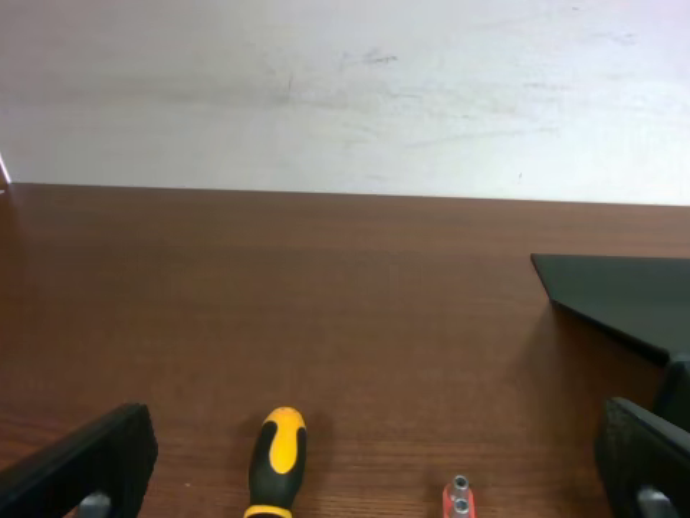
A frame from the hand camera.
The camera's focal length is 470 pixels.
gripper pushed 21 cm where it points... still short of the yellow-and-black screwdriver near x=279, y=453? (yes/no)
no

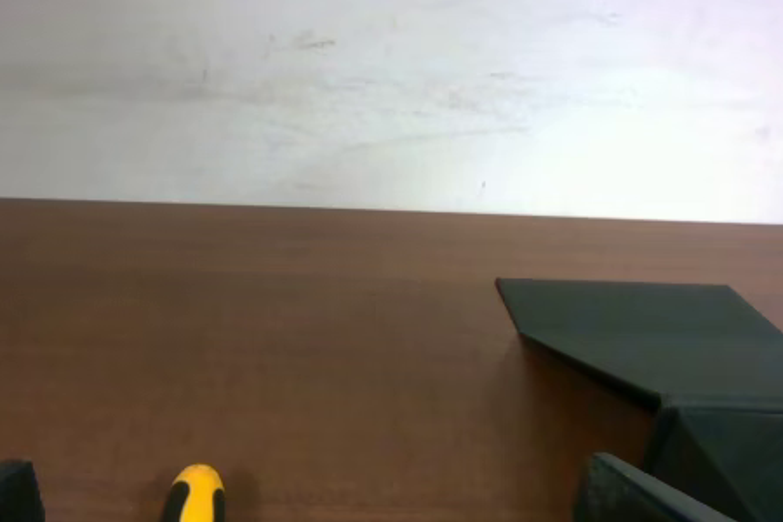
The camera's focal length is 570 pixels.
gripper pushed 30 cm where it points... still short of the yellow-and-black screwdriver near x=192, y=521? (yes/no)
no

